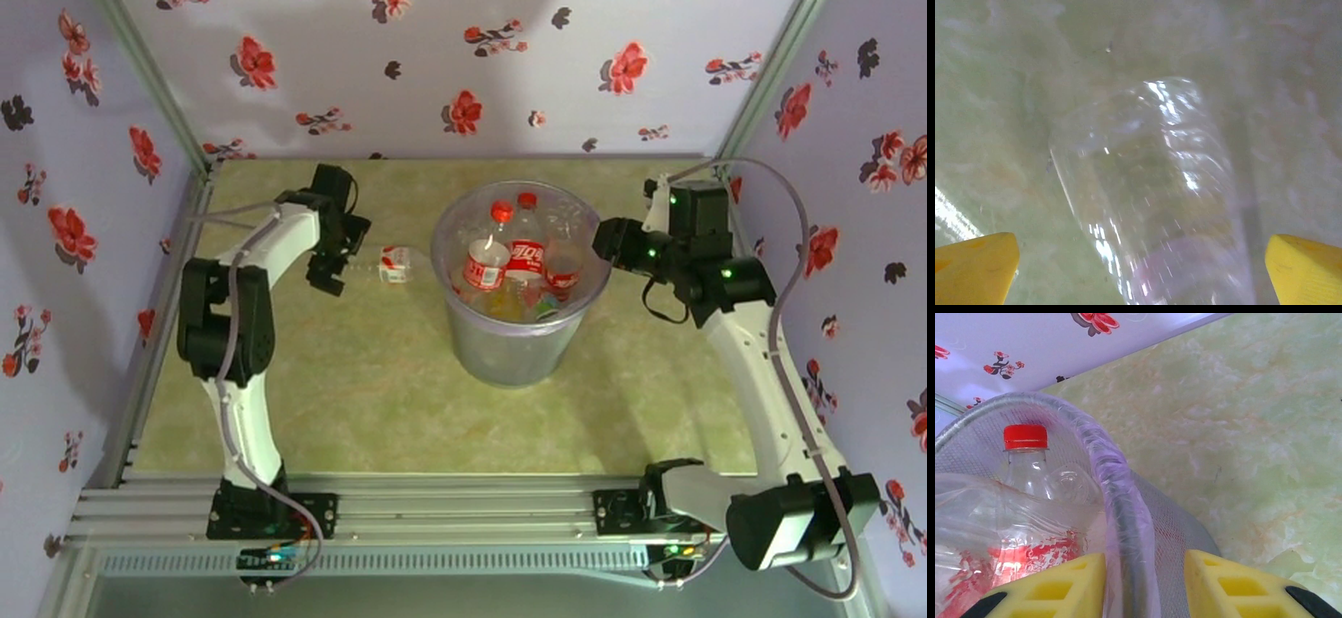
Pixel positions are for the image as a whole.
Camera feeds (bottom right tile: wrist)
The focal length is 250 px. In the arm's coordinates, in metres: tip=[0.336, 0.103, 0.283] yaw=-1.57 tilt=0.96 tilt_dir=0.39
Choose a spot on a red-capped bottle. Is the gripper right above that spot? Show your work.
Red-capped bottle: pixel (1031, 478)
Going straight down, the gripper lands at: (1144, 562)
Error right in the picture ~ -0.112 m
Error up in the picture ~ 0.067 m
Picture right, in the arm's axes = (cos(yaw), sin(yaw)) = (cos(-1.57), sin(-1.57)) = (0.001, -1.000)
Picture up, in the arm's axes = (-sin(yaw), cos(yaw)) = (1.000, 0.001)
Move = error right * picture right + error up * picture up = -0.112 * (0.001, -1.000) + 0.067 * (1.000, 0.001) = (0.067, 0.112) m
New position = tip + move = (0.336, 0.103) + (0.067, 0.112) = (0.403, 0.215) m
Length of the move = sqrt(0.067**2 + 0.112**2) = 0.131 m
Lined up (within 0.02 m)? 0.131 >= 0.02, so no
